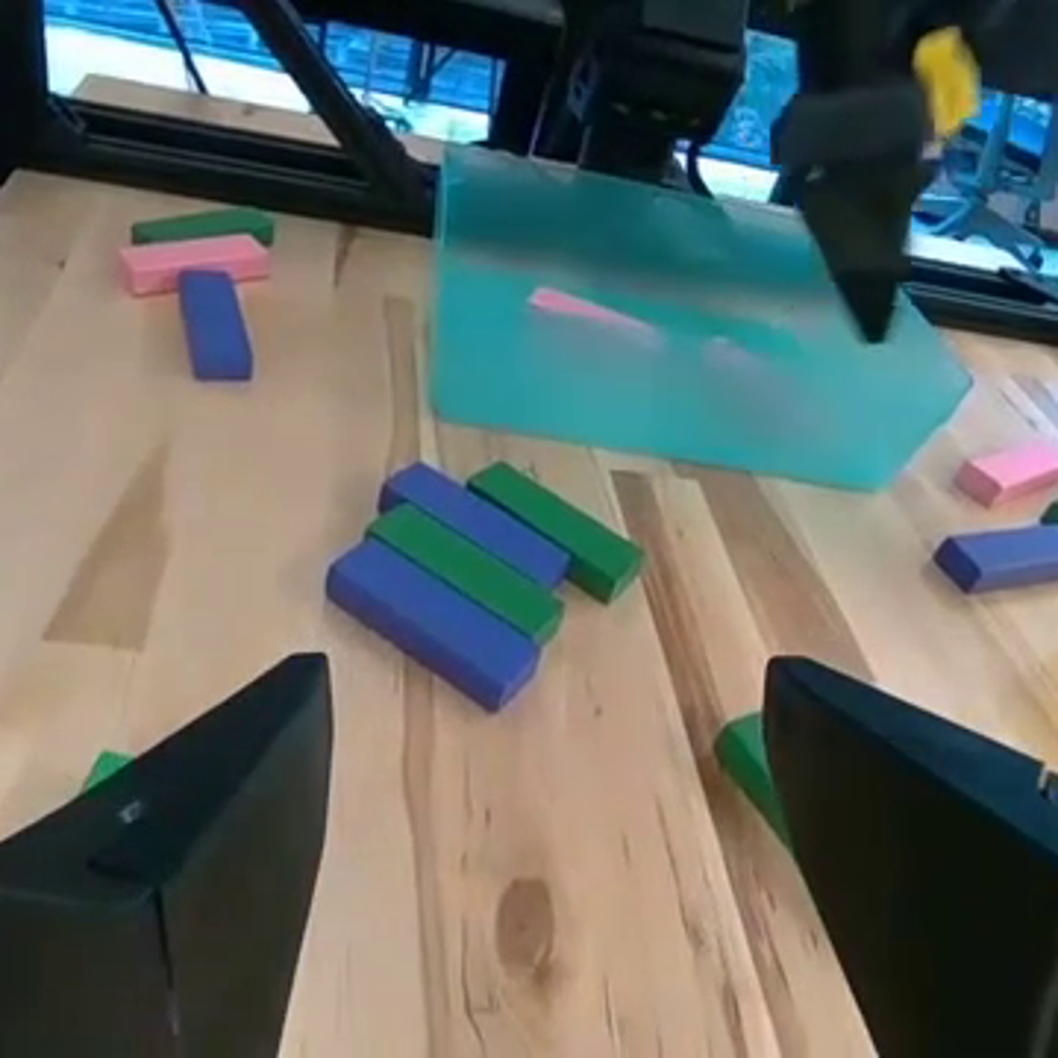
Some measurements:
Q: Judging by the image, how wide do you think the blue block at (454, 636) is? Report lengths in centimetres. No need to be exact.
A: 3 centimetres
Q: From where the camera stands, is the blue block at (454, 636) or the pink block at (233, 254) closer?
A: the blue block
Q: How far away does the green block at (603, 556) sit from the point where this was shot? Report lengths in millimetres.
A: 369 millimetres
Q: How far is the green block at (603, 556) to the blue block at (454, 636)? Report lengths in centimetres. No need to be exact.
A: 8 centimetres
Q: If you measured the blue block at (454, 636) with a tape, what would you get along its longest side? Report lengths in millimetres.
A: 76 millimetres
